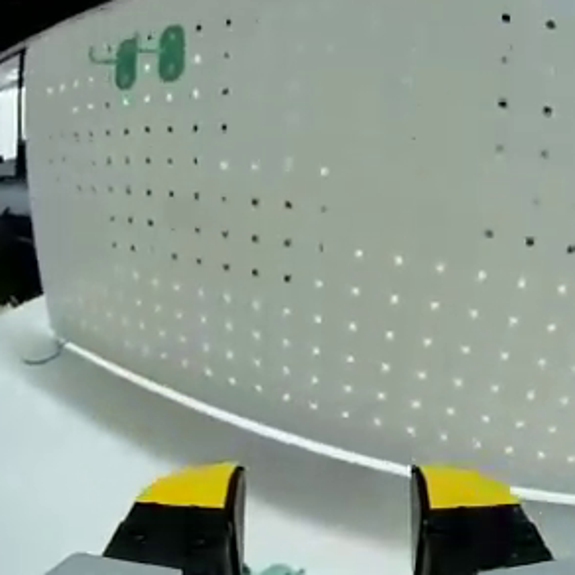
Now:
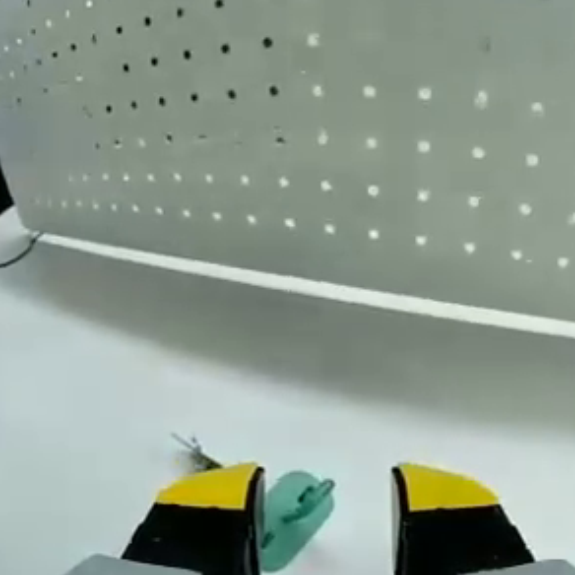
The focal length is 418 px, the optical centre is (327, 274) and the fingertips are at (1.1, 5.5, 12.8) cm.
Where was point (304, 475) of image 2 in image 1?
[283, 567]
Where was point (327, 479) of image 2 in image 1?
[301, 569]
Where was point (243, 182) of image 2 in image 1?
[254, 336]
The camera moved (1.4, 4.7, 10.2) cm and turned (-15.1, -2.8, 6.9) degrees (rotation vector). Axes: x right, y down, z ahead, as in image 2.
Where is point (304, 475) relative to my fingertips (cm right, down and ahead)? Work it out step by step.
In image 1: (283, 567)
Lens distortion: too large to triangulate
Depth ≈ 15.6 cm
Right of the camera ≈ -0.9 cm
Down from the camera ≈ 8.2 cm
From the fingertips = (right, down, depth) - fingertips = (-0.9, 8.2, 15.6) - (1.1, 5.5, 12.8) = (-2.0, 2.7, 2.8) cm
Would closing now pinch that exact spot? no
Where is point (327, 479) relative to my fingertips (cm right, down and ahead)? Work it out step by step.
In image 1: (301, 569)
Lens distortion: too large to triangulate
Depth ≈ 15.7 cm
Right of the camera ≈ 0.0 cm
Down from the camera ≈ 8.4 cm
From the fingertips = (right, down, depth) - fingertips = (0.0, 8.4, 15.7) - (1.1, 5.5, 12.8) = (-1.1, 2.9, 2.9) cm
Would closing now pinch that exact spot? no
